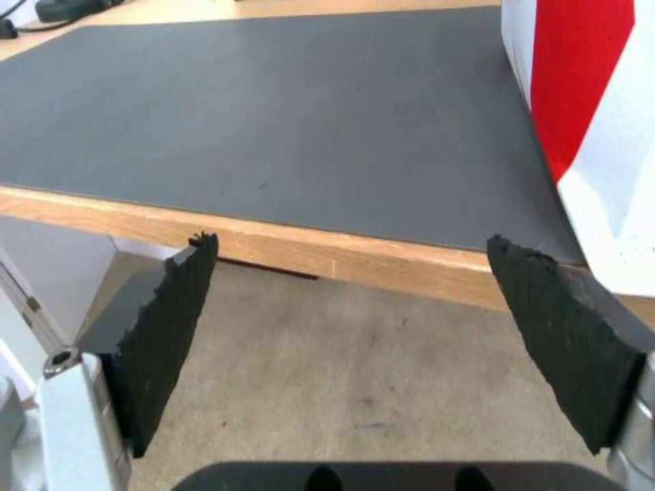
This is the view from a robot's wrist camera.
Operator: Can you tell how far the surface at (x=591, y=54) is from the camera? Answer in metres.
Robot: 0.159 metres.
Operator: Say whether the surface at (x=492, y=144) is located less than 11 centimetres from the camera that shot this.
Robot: No.
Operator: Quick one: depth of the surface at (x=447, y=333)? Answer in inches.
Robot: 41.7 inches.
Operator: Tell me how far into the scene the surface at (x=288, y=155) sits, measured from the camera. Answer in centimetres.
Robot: 28.1 centimetres.
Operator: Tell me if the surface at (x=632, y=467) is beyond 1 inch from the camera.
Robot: Yes.
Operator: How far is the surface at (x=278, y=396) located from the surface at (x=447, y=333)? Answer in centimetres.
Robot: 55.0 centimetres.
